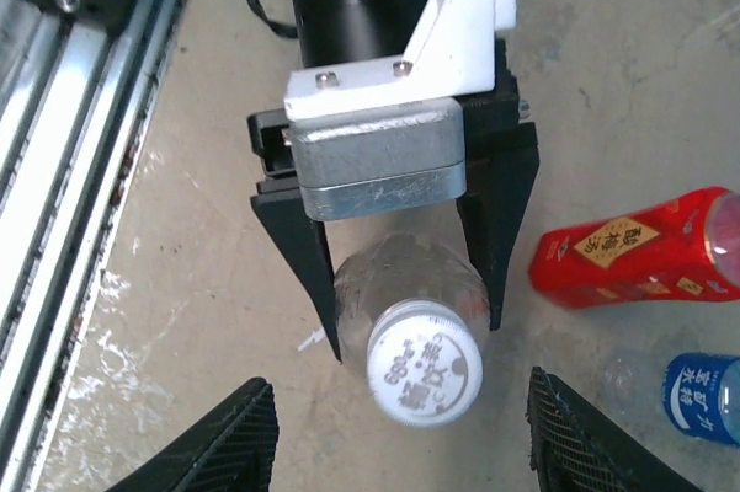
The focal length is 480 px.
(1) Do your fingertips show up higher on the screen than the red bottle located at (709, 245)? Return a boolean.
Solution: False.
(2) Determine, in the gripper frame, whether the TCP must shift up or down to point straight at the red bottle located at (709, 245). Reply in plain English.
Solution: For pointing at the red bottle located at (709, 245), the required vertical shift in the gripper frame is down.
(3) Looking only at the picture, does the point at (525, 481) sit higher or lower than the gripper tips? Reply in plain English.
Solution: The point at (525, 481) is lower in the picture.
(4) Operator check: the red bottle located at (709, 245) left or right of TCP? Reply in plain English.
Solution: Measured against the claw, the red bottle located at (709, 245) lies right.
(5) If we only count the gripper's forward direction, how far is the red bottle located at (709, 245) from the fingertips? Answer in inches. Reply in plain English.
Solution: Along where the gripper points, the separation between its tips and the red bottle located at (709, 245) is 6.6 inches.
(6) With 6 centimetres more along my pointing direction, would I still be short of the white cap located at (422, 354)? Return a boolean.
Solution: false
